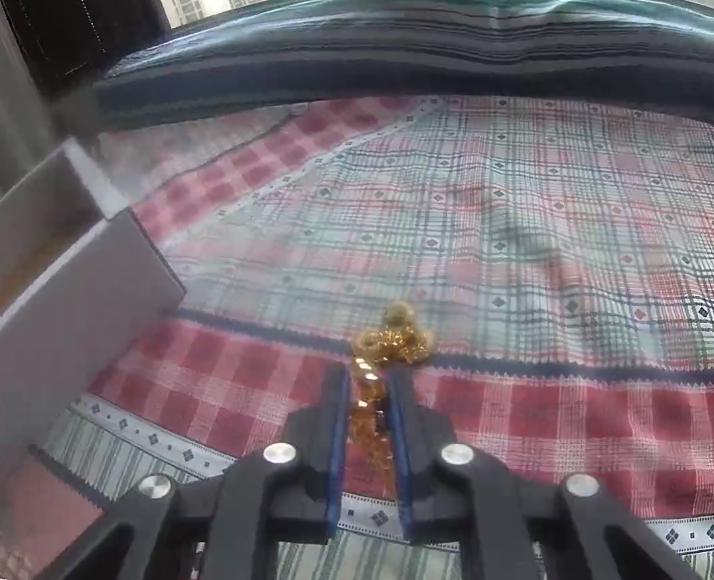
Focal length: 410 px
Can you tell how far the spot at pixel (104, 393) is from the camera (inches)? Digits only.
12.1

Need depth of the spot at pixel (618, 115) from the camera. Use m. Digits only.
0.386

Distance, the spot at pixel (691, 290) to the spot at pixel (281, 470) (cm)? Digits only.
33.4

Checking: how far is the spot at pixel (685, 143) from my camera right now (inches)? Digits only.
13.6

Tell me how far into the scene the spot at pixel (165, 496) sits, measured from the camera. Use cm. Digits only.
6.5

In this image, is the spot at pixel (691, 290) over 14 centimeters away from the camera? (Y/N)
Y

